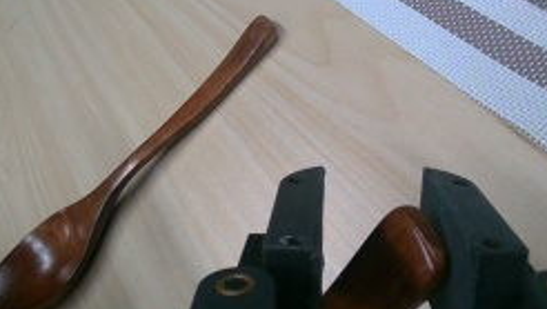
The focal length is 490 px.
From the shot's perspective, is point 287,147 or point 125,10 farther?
point 125,10

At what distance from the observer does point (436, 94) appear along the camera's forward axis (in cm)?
16.4

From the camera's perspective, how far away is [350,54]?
19.1 cm

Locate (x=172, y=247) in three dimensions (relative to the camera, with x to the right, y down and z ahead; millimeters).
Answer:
(-42, 39, 206)

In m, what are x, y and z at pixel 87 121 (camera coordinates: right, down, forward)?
(-0.099, -0.018, 0.272)

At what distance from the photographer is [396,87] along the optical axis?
174 mm

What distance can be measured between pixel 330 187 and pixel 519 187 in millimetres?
64

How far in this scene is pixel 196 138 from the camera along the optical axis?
0.222 m

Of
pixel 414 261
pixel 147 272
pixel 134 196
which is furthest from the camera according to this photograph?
pixel 134 196

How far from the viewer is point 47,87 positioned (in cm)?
30.9

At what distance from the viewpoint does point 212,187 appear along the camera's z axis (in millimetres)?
206

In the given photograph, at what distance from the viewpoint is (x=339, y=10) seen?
20.3 cm

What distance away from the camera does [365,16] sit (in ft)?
0.635

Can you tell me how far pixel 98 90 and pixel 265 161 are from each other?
5.08 inches

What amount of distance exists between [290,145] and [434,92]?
0.194ft

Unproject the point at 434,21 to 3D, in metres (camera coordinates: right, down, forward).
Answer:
(0.060, -0.049, 0.175)

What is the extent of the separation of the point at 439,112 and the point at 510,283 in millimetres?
102

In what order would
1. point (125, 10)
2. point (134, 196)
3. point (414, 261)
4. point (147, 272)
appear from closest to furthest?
1. point (414, 261)
2. point (147, 272)
3. point (134, 196)
4. point (125, 10)

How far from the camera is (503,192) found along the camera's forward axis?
5.52 inches

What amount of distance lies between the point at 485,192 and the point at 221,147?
0.112 m

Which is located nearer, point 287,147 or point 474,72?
point 474,72

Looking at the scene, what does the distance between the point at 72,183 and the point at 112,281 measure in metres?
0.067

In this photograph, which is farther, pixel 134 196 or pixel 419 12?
pixel 134 196
